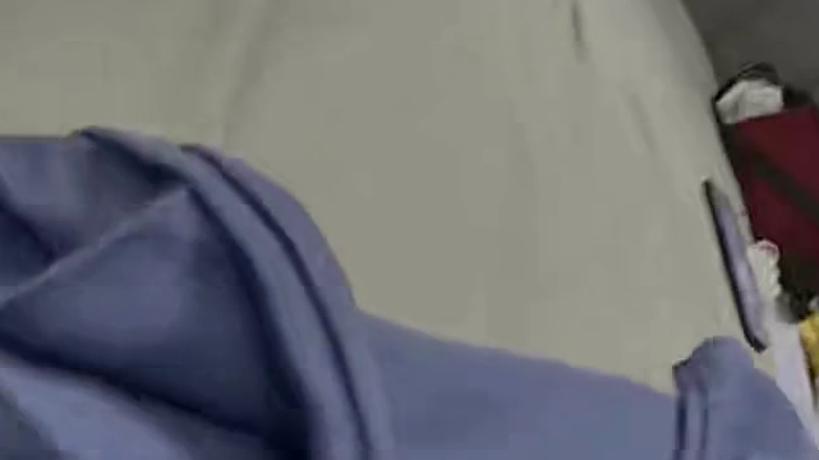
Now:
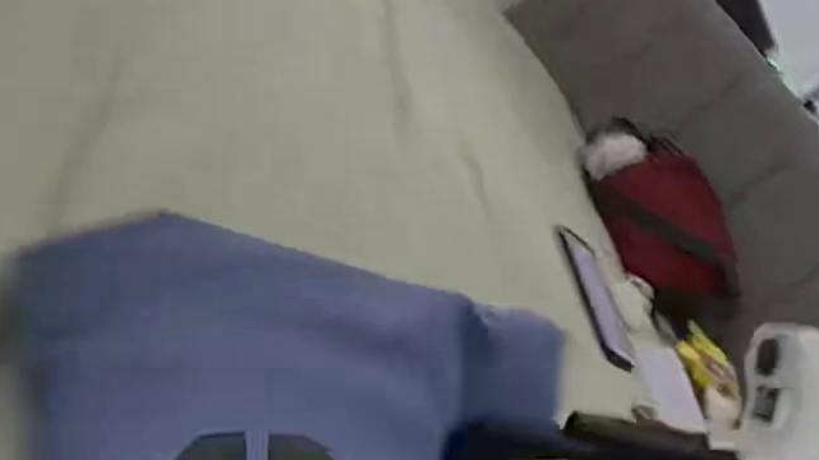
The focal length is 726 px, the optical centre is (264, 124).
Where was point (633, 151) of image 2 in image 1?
[770, 101]
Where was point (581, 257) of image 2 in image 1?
[724, 215]
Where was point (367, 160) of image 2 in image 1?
[548, 95]
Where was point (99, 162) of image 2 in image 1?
[260, 92]
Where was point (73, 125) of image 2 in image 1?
[225, 34]
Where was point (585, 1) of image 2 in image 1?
out of view
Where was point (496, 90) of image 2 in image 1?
[643, 18]
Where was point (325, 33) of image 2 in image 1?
out of view
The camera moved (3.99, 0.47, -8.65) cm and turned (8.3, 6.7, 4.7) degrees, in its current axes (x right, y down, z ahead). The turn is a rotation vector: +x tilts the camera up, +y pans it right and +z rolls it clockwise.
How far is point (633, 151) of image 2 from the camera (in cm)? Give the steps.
Match in image 1: (770, 101)
Lens distortion: too large to triangulate
Estimated depth ≈ 100.5 cm
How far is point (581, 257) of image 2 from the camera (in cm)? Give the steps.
Match in image 1: (724, 215)
Lens distortion: too large to triangulate
Estimated depth ≈ 72.9 cm
